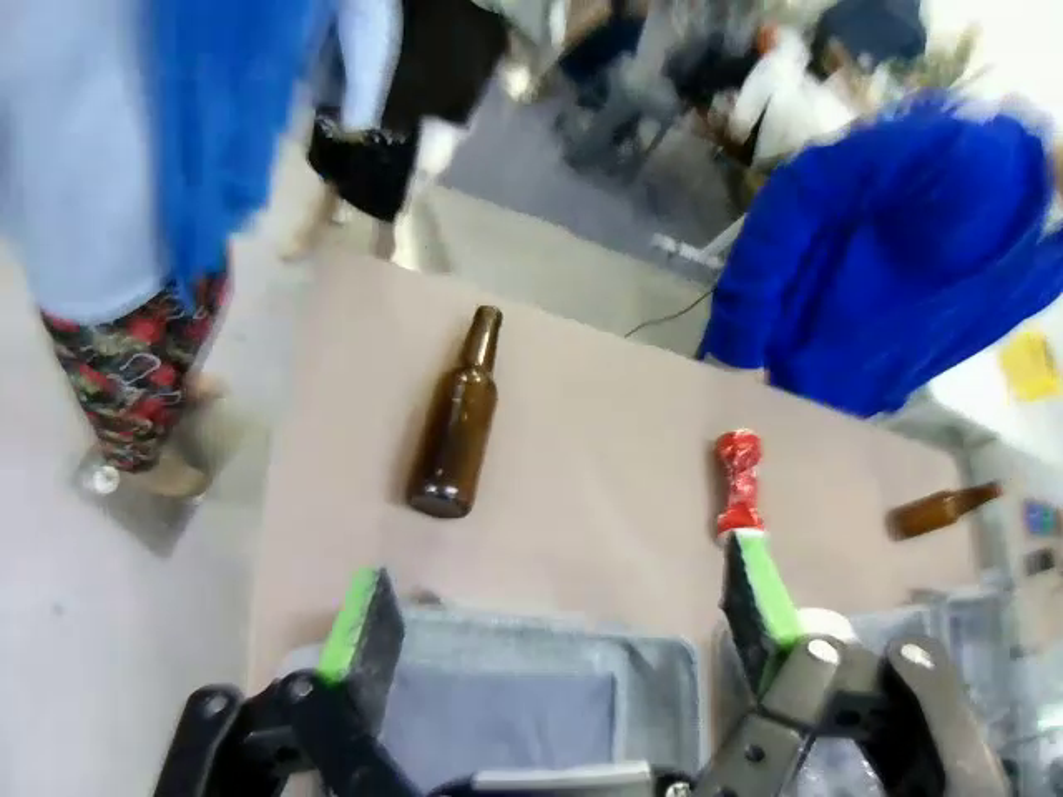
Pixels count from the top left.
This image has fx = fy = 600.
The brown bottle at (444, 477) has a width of 5 cm.
